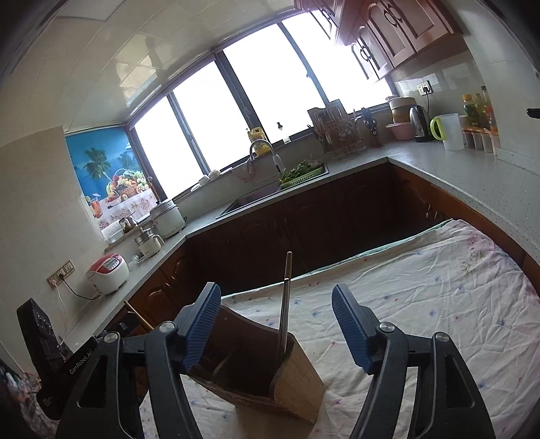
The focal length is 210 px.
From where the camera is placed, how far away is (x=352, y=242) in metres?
1.208

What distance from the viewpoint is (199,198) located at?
1.903 meters

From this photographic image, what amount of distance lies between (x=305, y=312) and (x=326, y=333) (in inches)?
2.86

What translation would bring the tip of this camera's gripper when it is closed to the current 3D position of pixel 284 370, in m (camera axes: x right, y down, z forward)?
(0.008, 0.088, 0.027)

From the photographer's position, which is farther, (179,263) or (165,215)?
(165,215)

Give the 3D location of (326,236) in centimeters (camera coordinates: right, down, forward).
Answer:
(31.2, 3.1, 122.5)

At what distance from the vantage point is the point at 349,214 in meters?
1.133

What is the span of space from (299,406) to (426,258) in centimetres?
35.4

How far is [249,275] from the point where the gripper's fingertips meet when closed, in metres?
1.378

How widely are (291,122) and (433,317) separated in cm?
174.6

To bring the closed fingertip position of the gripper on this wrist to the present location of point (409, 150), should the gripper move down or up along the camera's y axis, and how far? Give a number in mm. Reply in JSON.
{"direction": "up", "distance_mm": 463}

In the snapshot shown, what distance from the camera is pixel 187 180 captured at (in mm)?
2046

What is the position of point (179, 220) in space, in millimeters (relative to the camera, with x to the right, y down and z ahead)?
(-846, -98, 1713)

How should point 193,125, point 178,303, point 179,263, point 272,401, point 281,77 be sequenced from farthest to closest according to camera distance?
point 193,125 > point 281,77 > point 179,263 > point 178,303 > point 272,401

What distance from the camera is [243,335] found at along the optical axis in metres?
0.205

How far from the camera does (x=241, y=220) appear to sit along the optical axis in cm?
127.6

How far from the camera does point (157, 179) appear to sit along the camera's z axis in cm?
207.0

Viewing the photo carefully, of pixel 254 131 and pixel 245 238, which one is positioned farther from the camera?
pixel 254 131

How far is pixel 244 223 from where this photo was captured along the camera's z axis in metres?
1.283

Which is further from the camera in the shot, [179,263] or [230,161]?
[230,161]

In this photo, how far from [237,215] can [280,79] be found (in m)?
1.276

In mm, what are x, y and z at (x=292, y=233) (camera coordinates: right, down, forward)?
(108, 13, 1259)

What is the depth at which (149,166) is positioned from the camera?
1992mm

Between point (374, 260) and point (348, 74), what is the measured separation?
1725mm

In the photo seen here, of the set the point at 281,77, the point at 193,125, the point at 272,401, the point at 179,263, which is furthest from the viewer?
the point at 193,125

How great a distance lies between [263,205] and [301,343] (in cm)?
96.0

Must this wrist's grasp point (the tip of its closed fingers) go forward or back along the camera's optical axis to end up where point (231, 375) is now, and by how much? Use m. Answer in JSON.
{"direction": "forward", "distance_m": 0.049}
